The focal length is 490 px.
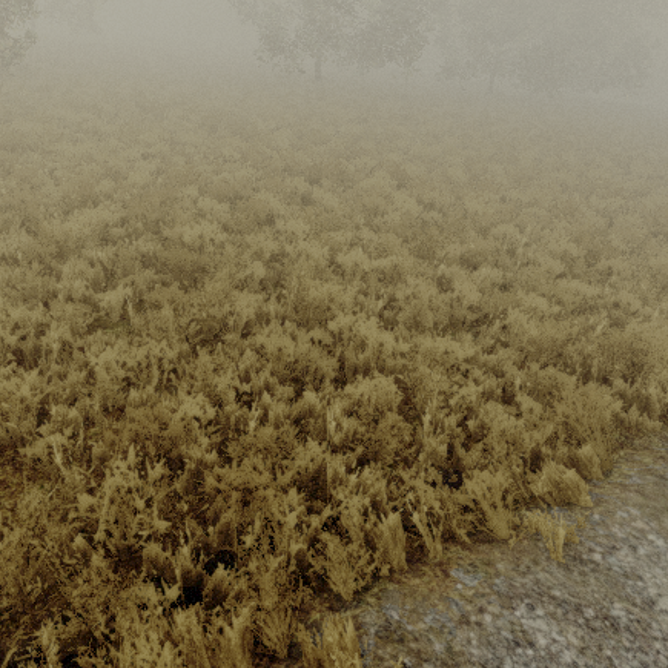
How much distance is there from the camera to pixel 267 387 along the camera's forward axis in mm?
5042

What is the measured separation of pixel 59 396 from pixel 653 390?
5.96 m

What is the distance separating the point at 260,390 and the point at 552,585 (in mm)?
2752

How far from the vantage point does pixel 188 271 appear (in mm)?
6782

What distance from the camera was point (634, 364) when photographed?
6403 mm

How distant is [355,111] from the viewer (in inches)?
855

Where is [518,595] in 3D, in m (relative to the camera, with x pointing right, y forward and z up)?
(1.10, 3.32, -1.56)

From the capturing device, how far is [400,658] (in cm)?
276

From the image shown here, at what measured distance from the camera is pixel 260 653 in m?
3.00

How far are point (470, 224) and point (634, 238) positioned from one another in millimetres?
3388

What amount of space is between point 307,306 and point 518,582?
140 inches

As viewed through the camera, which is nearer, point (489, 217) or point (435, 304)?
point (435, 304)

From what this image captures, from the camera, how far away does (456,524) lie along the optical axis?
4030 millimetres

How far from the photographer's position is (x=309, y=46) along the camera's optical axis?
24286 mm

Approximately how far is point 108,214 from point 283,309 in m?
3.65

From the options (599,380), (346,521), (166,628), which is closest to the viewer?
(166,628)

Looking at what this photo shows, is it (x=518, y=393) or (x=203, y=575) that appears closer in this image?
(x=203, y=575)

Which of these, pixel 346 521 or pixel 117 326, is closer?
pixel 346 521

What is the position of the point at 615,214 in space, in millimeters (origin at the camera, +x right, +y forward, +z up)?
(6799, 12436, 3008)

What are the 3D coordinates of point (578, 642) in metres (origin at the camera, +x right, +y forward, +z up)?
(1.33, 3.08, -1.68)

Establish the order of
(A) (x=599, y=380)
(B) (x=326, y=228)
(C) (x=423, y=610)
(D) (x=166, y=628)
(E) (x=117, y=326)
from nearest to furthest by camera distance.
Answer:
(D) (x=166, y=628) < (C) (x=423, y=610) < (E) (x=117, y=326) < (A) (x=599, y=380) < (B) (x=326, y=228)

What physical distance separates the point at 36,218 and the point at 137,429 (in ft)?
17.6
